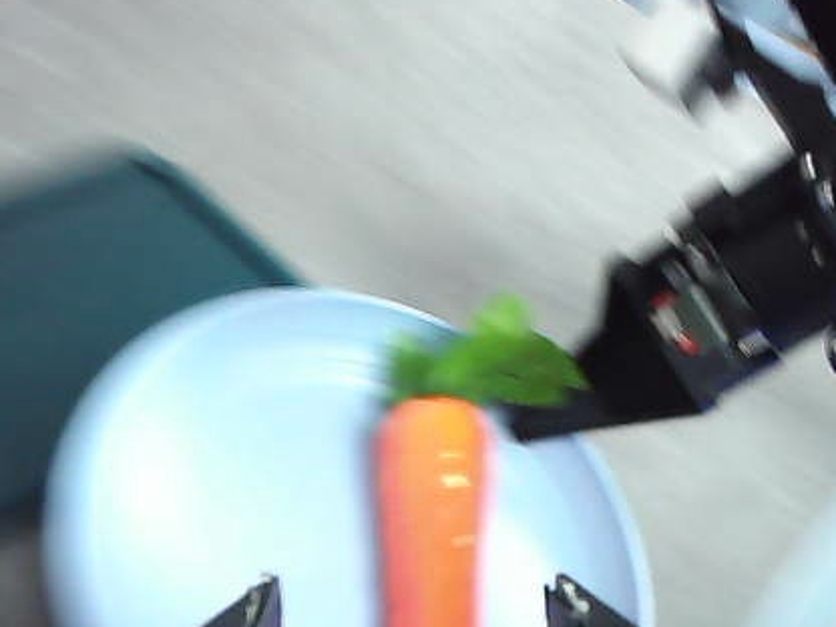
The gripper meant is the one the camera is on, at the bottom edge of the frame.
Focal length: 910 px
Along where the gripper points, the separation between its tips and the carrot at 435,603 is 6 inches.
